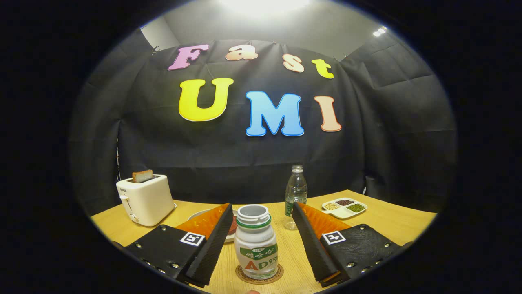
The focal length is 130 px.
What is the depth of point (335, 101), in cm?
81.0
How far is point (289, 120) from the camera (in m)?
0.71
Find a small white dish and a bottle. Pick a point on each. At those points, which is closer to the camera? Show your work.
Small white dish: pixel (229, 239), depth ≈ 22.9 cm
Bottle: pixel (296, 194), depth ≈ 31.5 cm
Depths: 22.9 < 31.5
Answer: small white dish
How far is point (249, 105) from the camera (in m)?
0.66
